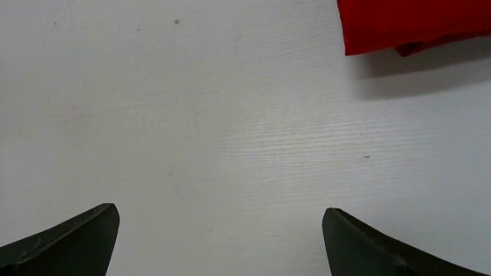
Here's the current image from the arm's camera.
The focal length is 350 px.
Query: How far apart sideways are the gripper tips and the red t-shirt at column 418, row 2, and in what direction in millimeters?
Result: Right by 127 mm.
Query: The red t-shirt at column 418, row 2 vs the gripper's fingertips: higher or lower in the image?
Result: Higher.
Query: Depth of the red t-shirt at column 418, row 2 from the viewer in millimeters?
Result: 223 mm.
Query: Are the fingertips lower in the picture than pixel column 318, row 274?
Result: No.
